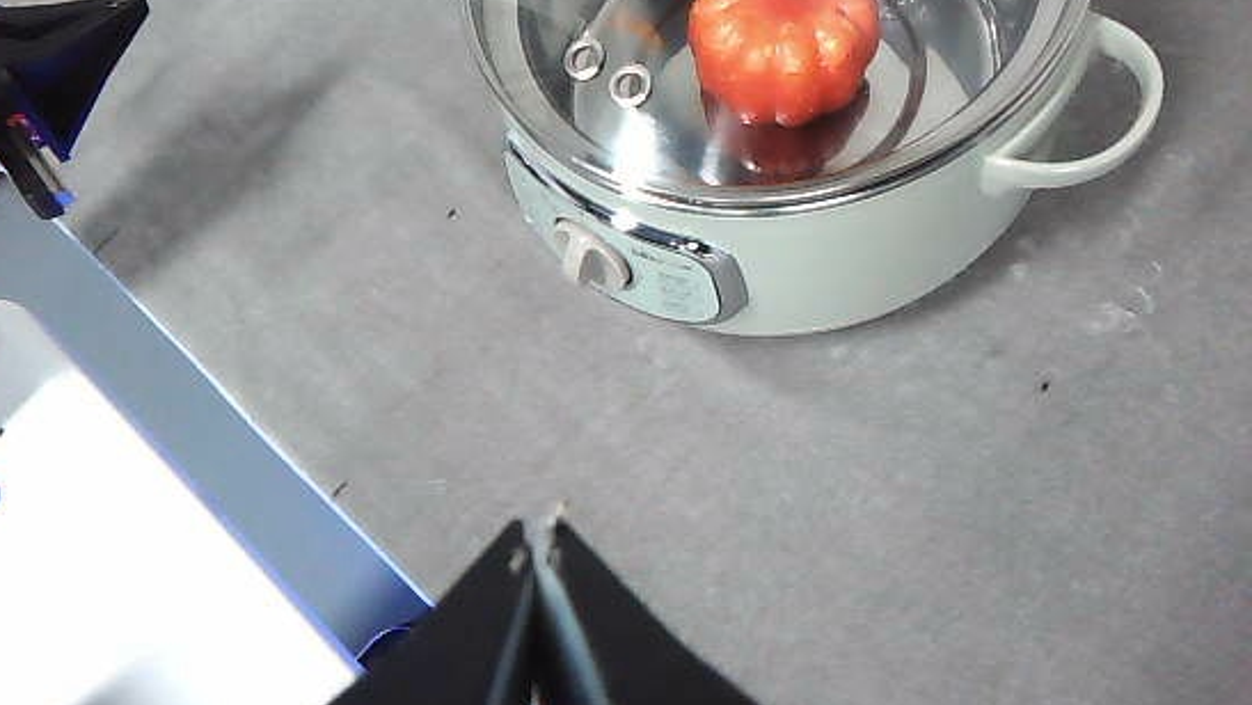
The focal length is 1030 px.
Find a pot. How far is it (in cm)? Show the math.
Pixel: (710, 223)
Opposite edges: (481, 67), (1159, 67)
Span in pixels = 1159 - 481 = 678 px
Actual span ≈ 25.0 cm
Distance = focal length × actual span / span in pixels = 1030 × 25.0 / 678 = 38.0 cm
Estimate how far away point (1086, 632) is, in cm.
41.2
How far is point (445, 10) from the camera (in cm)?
61.1
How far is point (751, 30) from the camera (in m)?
0.426
